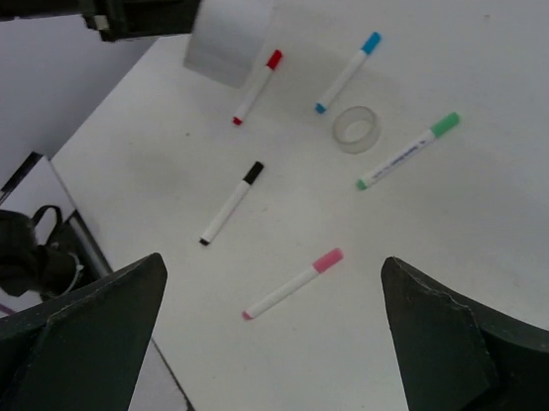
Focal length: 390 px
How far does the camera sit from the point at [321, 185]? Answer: I'd estimate 438 mm.
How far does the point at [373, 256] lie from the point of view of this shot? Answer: Somewhere near 377 mm.
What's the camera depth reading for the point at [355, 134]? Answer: Approximately 445 mm.
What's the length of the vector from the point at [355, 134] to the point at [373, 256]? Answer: I get 148 mm.
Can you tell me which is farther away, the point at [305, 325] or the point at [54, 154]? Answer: That's the point at [54, 154].
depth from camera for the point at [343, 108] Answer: The camera is 470 mm from the point at [343, 108].
